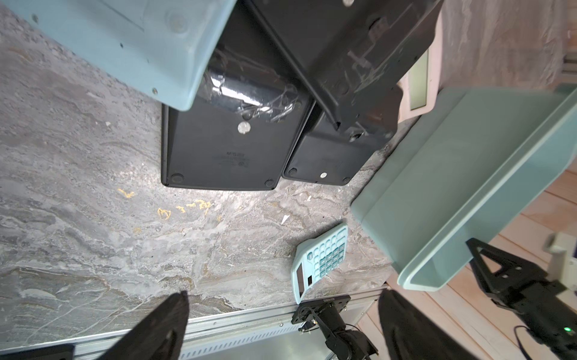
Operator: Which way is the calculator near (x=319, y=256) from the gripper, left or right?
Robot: right
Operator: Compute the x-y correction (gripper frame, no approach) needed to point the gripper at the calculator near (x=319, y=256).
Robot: right by 6.8 centimetres and down by 19.9 centimetres
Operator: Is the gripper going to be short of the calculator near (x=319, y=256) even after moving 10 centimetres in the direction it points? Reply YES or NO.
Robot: YES
